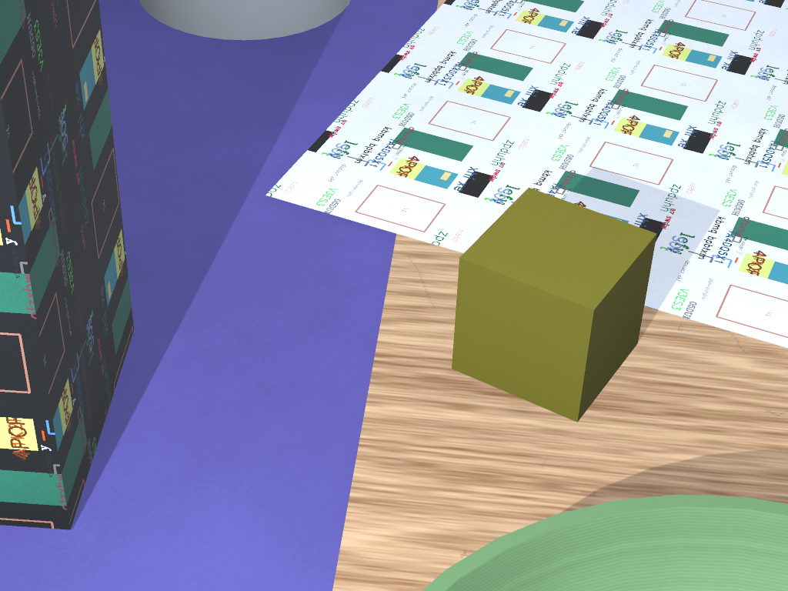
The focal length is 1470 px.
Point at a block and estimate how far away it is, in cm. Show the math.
Location: (551, 302)
Edges: (514, 395), (582, 207)
Size in pixels = √((582 − 514)² + (395 − 207)²) = 200 px
Real size ≈ 4.8 cm
Distance = focal length × real size ÷ size in pixels = 1470 × 4.8 ÷ 200 = 35.3 cm
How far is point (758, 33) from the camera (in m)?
0.493
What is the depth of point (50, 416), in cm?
29.4
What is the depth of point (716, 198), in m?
0.417
